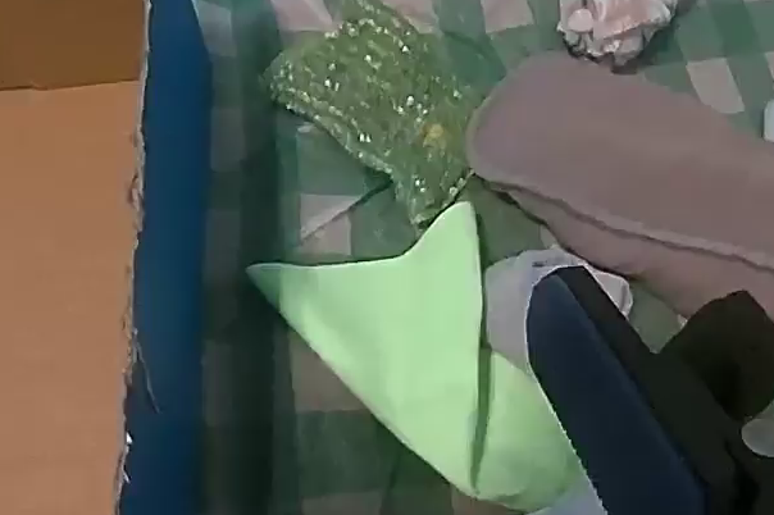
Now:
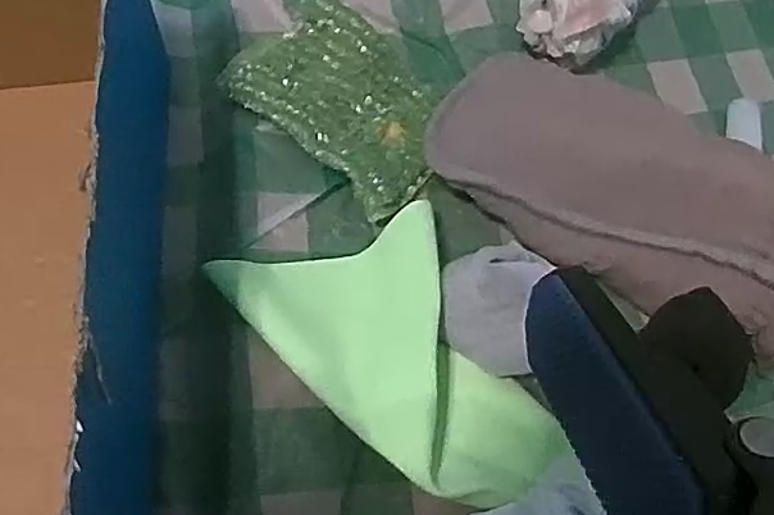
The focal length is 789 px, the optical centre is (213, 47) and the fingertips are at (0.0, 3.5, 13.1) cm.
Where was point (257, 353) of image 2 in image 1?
[299, 356]
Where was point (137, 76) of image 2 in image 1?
[182, 81]
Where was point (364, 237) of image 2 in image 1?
[406, 239]
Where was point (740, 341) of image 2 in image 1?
out of view
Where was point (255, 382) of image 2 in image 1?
[298, 385]
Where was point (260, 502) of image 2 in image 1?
[302, 506]
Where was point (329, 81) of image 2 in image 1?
[371, 81]
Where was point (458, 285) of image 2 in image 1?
[500, 287]
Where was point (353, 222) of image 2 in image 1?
[395, 224]
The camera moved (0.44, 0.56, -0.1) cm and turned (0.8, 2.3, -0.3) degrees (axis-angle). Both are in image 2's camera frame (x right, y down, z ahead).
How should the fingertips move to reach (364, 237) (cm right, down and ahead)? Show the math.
Same point in image 1: (406, 239)
Lens distortion: too large to triangulate
Estimated depth: about 32.8 cm
Right of the camera: about 6.5 cm
Down from the camera: about 8.2 cm
Offset = (right, down, depth) - fingertips = (6.5, 8.2, 32.8) - (0.0, 3.5, 13.1) = (6.5, 4.7, 19.7) cm
Is that point where the fingertips would close? no
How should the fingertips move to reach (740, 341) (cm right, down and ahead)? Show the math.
Same point in image 1: out of view, so can't triangulate
Estimated depth: about 24.9 cm
Right of the camera: about 21.2 cm
Down from the camera: about 11.8 cm
Offset = (right, down, depth) - fingertips = (21.2, 11.8, 24.9) - (0.0, 3.5, 13.1) = (21.2, 8.3, 11.8) cm
Is that point where the fingertips would close? no
